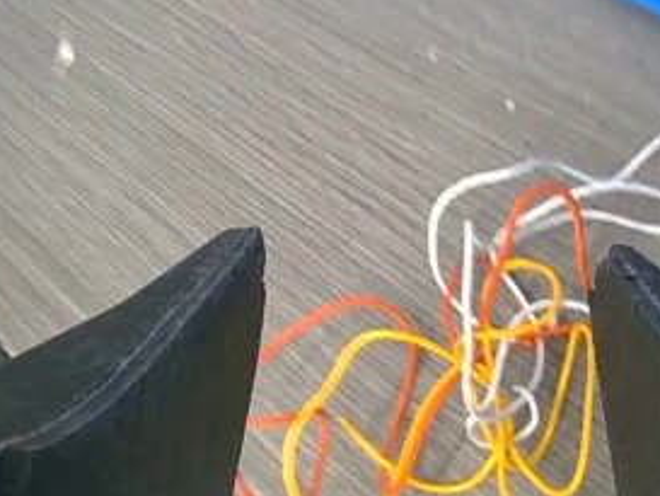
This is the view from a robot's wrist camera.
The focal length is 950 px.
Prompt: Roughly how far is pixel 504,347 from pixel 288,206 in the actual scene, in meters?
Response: I get 0.096 m.

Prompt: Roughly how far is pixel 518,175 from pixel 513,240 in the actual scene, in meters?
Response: I get 0.021 m.

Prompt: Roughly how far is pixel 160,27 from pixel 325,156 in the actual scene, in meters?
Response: I get 0.101 m.

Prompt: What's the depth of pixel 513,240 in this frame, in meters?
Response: Close to 0.280 m.

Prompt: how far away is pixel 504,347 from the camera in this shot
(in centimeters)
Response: Roughly 26.5 cm from the viewpoint.

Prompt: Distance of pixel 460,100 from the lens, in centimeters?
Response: Approximately 30.1 cm.

